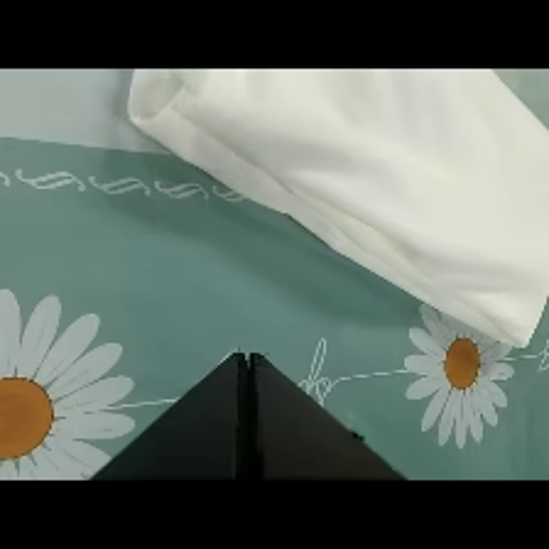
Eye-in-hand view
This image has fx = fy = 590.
Query: Give the 3D distance separating the point at (x=15, y=312) and the point at (x=74, y=121).
Result: 0.097 m
Query: The point at (x=417, y=322) from the point at (x=109, y=356), distance?
Result: 0.219 m
Query: Tell me if the point at (x=452, y=339) is nearer to the camera than 0.2 m.
Result: no
Query: the depth at the point at (x=292, y=368)?
Result: 0.354 m
Query: Could you estimate how far the point at (x=109, y=356) is from the camera?
Result: 0.296 m
Query: Now find how far the point at (x=452, y=339) is from the point at (x=292, y=368).
Result: 0.142 m
Query: Assess if the point at (x=417, y=322) is at a larger distance from the camera than the point at (x=35, y=368).
Result: yes
Query: is the camera less than 0.5 m away from the point at (x=15, y=312)
Result: yes
